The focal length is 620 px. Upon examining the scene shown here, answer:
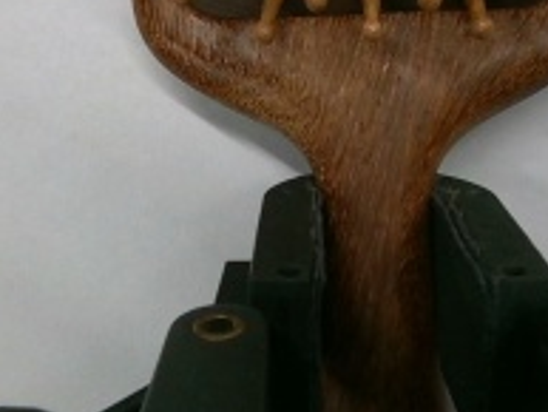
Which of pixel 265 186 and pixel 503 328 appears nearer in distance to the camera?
pixel 503 328

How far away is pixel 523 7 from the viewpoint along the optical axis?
0.09 meters

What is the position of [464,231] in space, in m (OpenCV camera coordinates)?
(0.025, 0.003, 0.078)

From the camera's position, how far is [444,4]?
87mm

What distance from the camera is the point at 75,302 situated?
0.12 meters

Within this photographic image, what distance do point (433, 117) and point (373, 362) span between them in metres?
0.04

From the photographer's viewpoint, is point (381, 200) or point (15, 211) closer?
point (381, 200)

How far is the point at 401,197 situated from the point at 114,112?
0.200ft

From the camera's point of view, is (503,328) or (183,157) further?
(183,157)

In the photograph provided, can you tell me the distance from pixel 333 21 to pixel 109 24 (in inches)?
2.08

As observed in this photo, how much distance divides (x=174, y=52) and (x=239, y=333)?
0.04 metres

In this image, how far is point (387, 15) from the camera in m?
0.09

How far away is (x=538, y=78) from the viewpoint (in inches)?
3.43

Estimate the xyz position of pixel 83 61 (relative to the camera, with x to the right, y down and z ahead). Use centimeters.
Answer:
(-3.6, -2.8, 12.1)

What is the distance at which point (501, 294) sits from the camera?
68 mm

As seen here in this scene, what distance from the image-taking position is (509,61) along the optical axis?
86mm

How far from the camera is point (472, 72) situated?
0.282 feet
